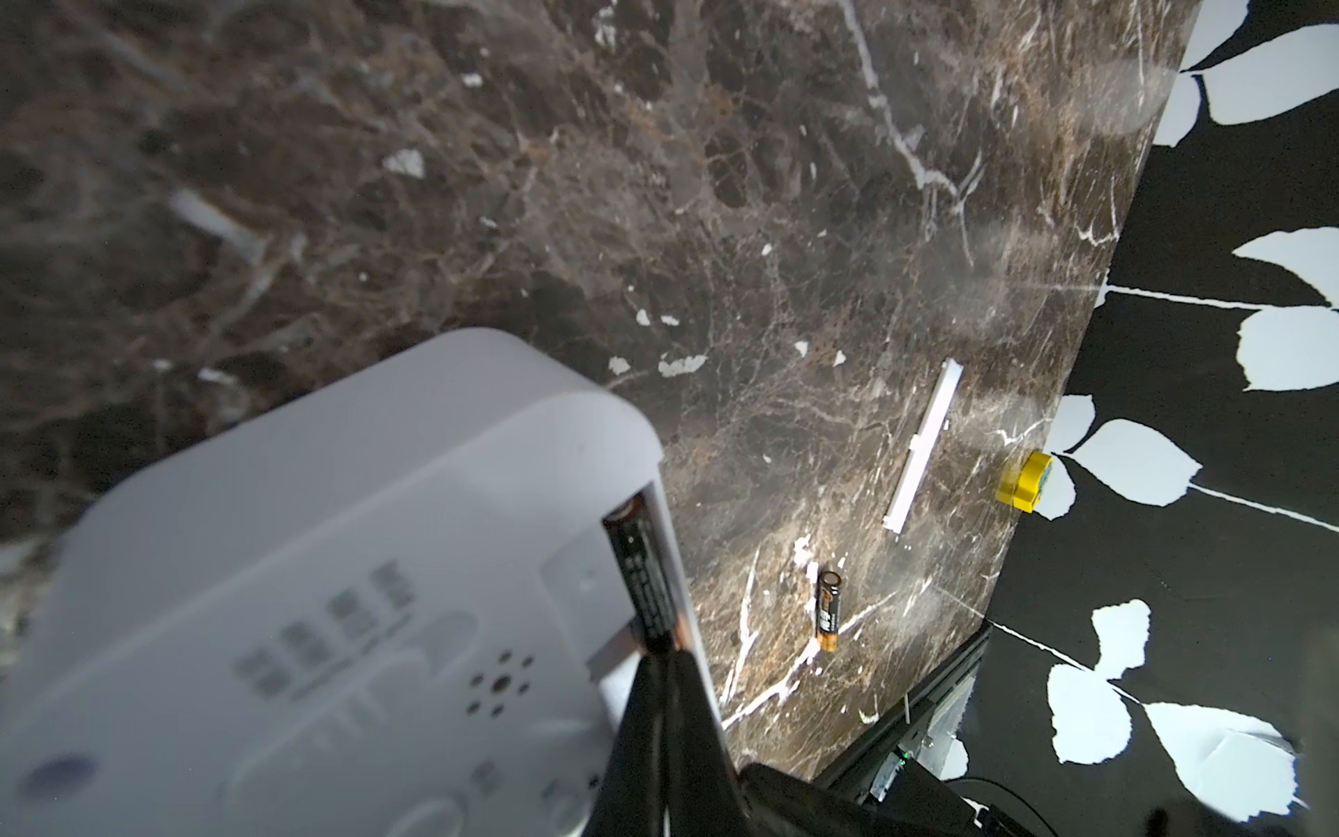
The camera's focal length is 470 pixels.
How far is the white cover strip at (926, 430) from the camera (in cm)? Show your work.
True size ≈ 9.6 cm
Edges: (889, 529), (954, 360)
Size in pixels = √((954 - 889)² + (529 - 360)²) = 181 px
Depth = focal length · true size / size in pixels = 470 · 9.6 / 181 = 24.9 cm
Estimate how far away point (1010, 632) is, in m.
0.58
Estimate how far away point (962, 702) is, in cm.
57.1
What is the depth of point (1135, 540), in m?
0.50
